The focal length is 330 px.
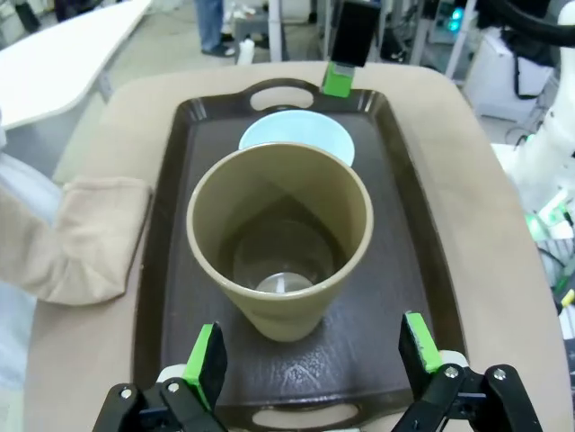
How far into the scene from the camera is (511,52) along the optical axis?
1.38 m

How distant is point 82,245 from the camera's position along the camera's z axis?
326 mm

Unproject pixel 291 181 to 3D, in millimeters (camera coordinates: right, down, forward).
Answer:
(3, -23, 194)

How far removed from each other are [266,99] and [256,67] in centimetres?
9.9

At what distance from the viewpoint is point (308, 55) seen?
6.640ft

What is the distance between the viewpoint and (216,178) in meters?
0.17

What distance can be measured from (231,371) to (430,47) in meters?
2.82

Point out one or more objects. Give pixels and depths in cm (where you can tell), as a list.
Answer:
- brown tumbler (281,244): 24.8 cm
- light blue bowl (305,136)
- dark tray (404,225): 33.5 cm

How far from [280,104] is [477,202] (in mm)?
293

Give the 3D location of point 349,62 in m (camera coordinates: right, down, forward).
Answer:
(0.047, -0.119, 0.225)

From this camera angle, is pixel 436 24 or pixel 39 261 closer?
pixel 39 261

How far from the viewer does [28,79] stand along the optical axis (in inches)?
23.46

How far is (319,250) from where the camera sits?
0.787 ft

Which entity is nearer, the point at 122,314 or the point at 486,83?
the point at 122,314

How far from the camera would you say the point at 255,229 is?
0.22m

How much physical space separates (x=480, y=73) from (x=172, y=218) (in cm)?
208.2

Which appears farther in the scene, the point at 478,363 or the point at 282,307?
the point at 478,363

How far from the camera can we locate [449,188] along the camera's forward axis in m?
0.37
